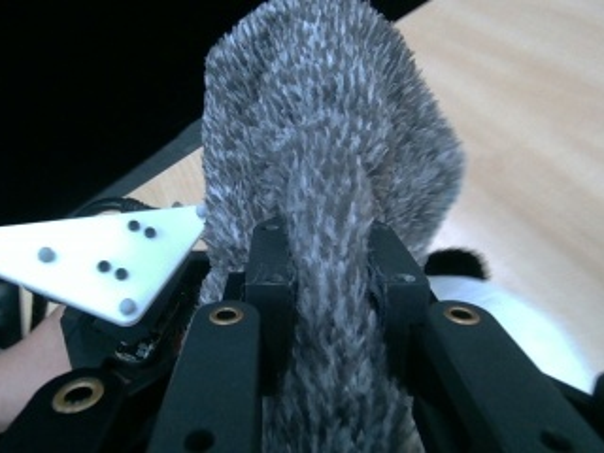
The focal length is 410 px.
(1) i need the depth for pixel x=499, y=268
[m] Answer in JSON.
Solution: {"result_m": 0.265}
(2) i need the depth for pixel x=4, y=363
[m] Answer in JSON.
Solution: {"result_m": 0.212}
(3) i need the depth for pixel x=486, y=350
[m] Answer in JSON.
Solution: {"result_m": 0.064}
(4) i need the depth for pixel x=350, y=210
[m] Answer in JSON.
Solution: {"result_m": 0.086}
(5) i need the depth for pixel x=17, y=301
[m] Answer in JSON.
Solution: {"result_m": 0.392}
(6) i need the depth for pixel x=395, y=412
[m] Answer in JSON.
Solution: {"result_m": 0.075}
